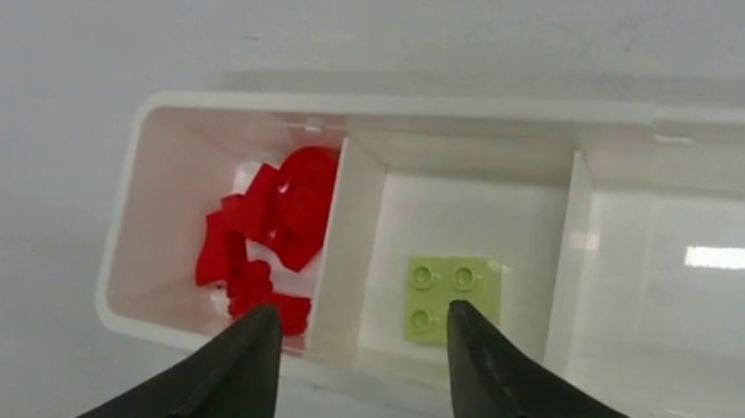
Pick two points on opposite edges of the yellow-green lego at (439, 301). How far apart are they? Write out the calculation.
Physical span ≈ 3.4 cm
Endpoints: (405, 301), (499, 301)
Span in the image = 499 − 405 = 94 px
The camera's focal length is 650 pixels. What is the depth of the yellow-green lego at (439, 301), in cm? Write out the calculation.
Depth = focal length × physical span / span in the image = 650 × 3.4 / 94 = 23.5 cm
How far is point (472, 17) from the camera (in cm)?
27.6
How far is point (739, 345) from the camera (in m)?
0.21
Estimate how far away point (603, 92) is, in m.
0.25
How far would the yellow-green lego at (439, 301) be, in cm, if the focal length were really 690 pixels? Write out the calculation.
Depth = focal length × physical span / span in the image = 690 × 3.4 / 94 = 25.0 cm
